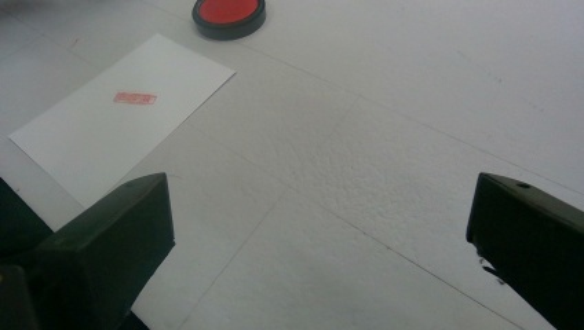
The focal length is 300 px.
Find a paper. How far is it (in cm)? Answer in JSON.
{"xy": [116, 116], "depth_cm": 23.2}
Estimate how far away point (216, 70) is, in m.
0.251
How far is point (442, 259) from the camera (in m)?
0.162
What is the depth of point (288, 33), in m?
0.271
